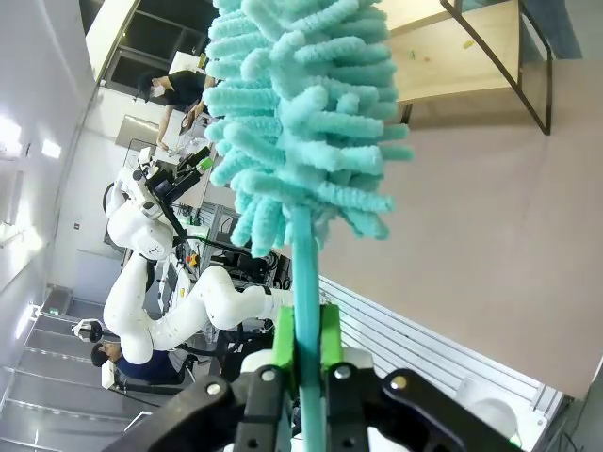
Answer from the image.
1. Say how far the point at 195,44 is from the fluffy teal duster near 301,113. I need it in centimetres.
723.6
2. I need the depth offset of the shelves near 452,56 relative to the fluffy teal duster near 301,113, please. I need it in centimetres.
42.1
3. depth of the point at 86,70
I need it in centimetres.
404.0
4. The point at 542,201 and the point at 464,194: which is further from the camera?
point at 464,194
